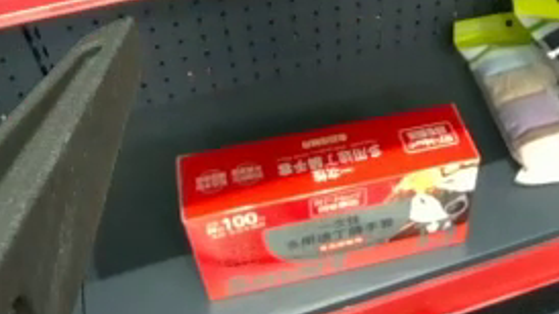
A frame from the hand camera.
Question: What is the true length of the red box at pixel (317, 202), not its size in pixels (cm)? No need to be exact. Just the number.
Answer: 23

Question: How much distance separates the camera from the red box at pixel (317, 202) (cm)? No need to be exact. Just the number.
Answer: 50

Question: What's the red box at pixel (317, 202)'s width (cm)? No need to be exact. Just the number.
Answer: 13

